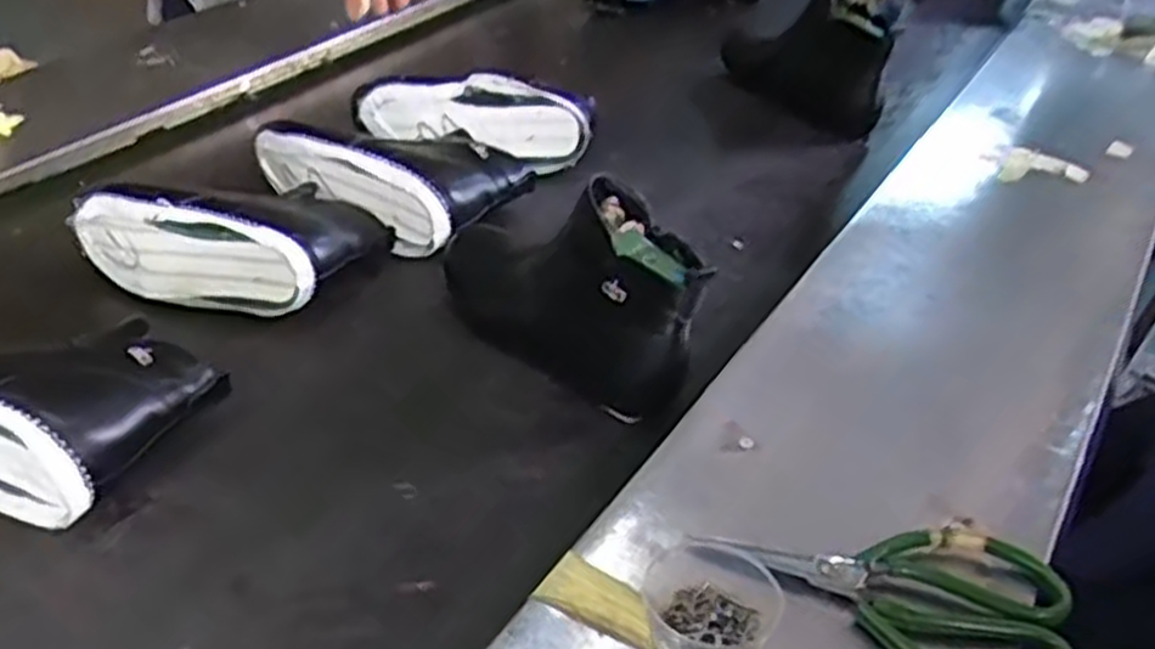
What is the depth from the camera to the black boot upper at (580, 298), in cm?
70.3
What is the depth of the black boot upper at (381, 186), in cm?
89.8
